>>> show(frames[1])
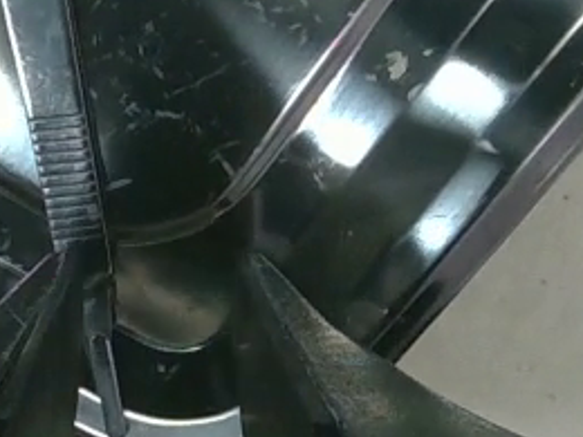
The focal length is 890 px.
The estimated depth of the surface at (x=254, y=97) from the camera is 14.7cm.
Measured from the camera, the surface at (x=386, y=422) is 8.0cm away.
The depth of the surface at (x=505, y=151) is 15.4cm.
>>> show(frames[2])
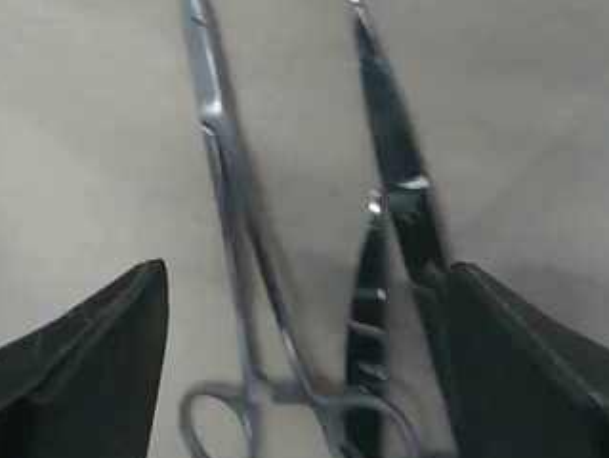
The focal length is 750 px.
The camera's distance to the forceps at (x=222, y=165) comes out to 18.0cm.
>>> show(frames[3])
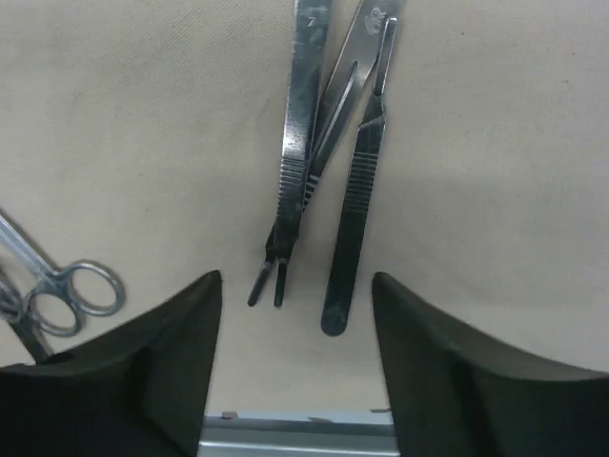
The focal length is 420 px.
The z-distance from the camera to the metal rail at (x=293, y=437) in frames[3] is 21.4cm.
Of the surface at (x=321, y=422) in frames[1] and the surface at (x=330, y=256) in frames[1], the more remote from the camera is the surface at (x=330, y=256) in frames[1].
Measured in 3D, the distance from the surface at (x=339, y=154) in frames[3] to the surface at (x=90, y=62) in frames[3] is 9.1cm.
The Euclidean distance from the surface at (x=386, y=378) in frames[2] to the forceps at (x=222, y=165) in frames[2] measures 6.4cm.
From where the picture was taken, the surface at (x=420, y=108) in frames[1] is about 15.0cm away.
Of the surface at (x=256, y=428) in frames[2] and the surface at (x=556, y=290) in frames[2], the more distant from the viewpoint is the surface at (x=256, y=428) in frames[2].
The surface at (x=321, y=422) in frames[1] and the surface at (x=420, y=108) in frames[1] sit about 8.2cm from each other.
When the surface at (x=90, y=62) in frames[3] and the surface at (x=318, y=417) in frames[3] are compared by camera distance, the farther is the surface at (x=318, y=417) in frames[3].
